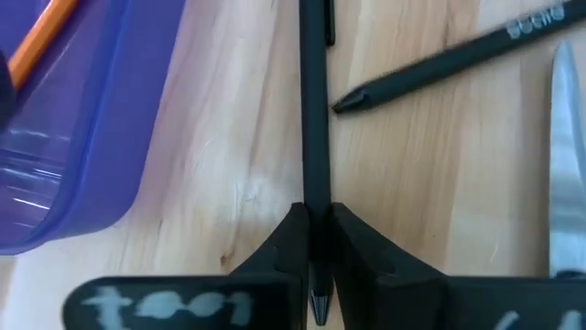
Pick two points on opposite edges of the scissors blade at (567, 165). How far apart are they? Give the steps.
Real span: about 6.7 cm
Endpoints: (567, 41), (567, 271)
Span in pixels = 271 - 41 = 230 px
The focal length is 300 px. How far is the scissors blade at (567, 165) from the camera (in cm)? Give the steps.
Depth = focal length * real span / span in pixels = 300 * 6.7 / 230 = 8.7 cm
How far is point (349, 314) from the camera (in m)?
0.075
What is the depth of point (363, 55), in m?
0.099
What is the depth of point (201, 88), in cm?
10.8
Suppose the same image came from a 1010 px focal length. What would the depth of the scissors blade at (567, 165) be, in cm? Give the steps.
Depth = focal length * real span / span in pixels = 1010 * 6.7 / 230 = 29.4 cm
